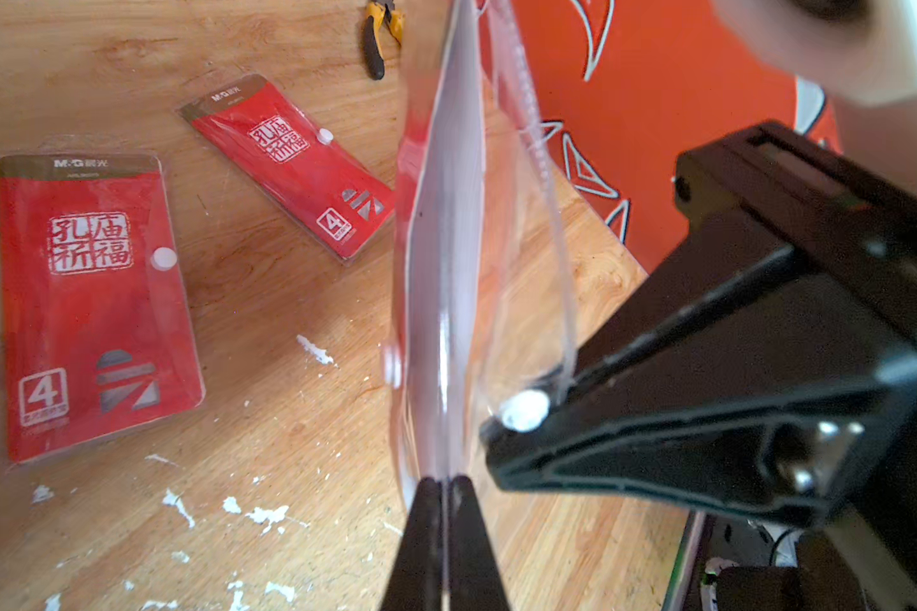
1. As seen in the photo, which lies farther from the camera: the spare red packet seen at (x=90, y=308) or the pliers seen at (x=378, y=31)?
The pliers, I'd say.
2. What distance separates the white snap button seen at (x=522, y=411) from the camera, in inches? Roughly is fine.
4 inches.
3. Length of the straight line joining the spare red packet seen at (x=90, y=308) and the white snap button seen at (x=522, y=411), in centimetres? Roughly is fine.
Just about 24 centimetres.
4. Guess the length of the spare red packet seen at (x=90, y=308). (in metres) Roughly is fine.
Around 0.16 metres, longest side.
